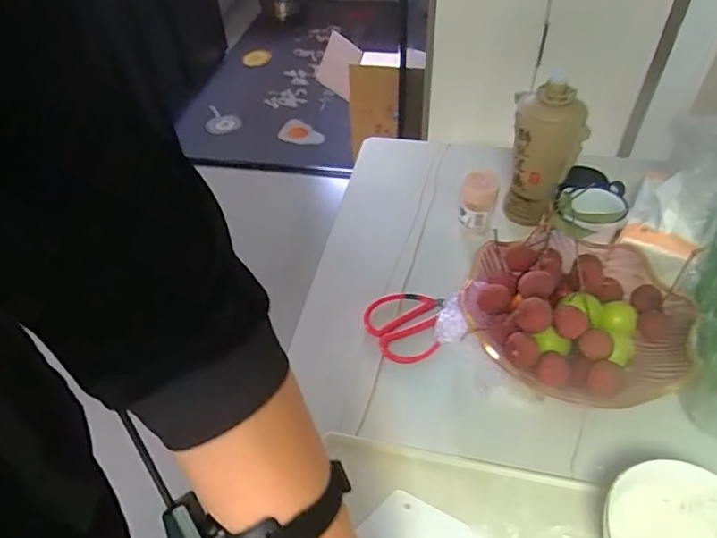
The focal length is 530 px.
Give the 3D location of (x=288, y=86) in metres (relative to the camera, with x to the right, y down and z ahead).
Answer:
(-0.307, -0.800, 2.333)

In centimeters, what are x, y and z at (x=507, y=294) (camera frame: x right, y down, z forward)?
(16.8, 2.9, 60.1)

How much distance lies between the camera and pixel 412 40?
7.232ft

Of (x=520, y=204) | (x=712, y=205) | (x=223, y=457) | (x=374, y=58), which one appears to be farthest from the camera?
(x=374, y=58)

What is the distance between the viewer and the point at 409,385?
0.61 meters

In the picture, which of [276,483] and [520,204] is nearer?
[276,483]

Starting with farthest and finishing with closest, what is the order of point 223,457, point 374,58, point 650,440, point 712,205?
1. point 374,58
2. point 712,205
3. point 650,440
4. point 223,457

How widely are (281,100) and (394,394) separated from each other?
1.83m

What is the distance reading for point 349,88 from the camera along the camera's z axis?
1.70m

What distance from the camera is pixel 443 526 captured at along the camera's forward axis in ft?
1.63

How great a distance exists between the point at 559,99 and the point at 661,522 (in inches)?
18.27

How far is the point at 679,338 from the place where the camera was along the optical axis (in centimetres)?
57.1

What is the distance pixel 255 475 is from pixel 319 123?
1871 mm

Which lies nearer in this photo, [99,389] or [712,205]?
[99,389]

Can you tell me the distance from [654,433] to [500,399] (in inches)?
6.07

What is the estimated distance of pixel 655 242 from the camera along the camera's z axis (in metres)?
0.65

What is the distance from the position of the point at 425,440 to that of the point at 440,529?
4.19 inches

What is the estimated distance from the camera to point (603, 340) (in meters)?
0.54

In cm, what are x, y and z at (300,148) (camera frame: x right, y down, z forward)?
(-22.5, -46.8, 207.7)

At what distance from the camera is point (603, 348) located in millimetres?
541

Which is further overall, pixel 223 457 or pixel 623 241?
pixel 623 241

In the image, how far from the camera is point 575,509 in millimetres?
500

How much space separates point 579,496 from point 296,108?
1.92 m
